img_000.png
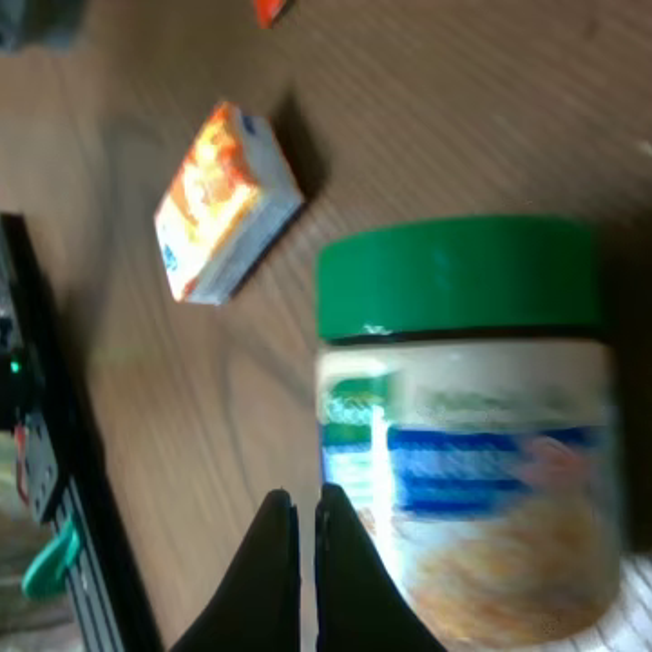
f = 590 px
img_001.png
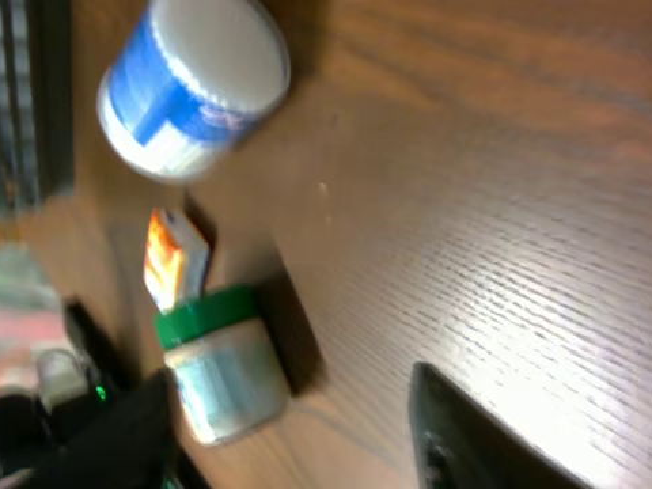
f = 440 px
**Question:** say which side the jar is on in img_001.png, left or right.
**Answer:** left

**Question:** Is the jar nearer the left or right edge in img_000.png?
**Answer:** right

